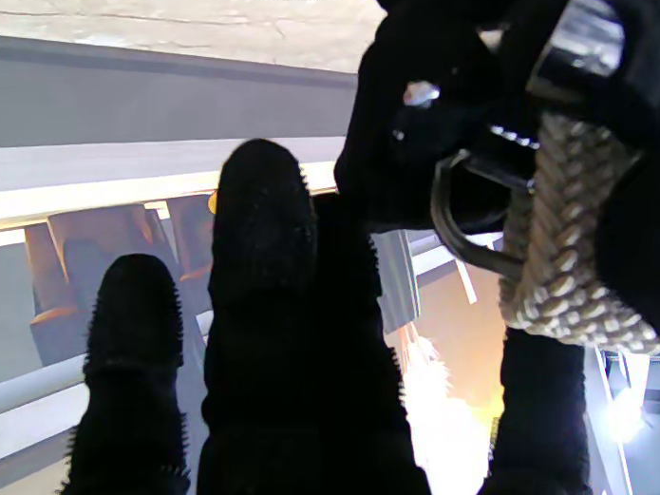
farther object (the spot at x=155, y=142 | the spot at x=365, y=185): The spot at x=155, y=142
distance camera to the spot at x=217, y=135: 51.8 centimeters
the spot at x=57, y=39 camera range: 41.7 centimeters
nearer of the spot at x=28, y=269 and the spot at x=371, y=11: The spot at x=28, y=269
the spot at x=279, y=83 depth (from camera): 60.8 centimeters
the spot at x=365, y=185 distance from the spot at x=279, y=83: 52.6 centimeters
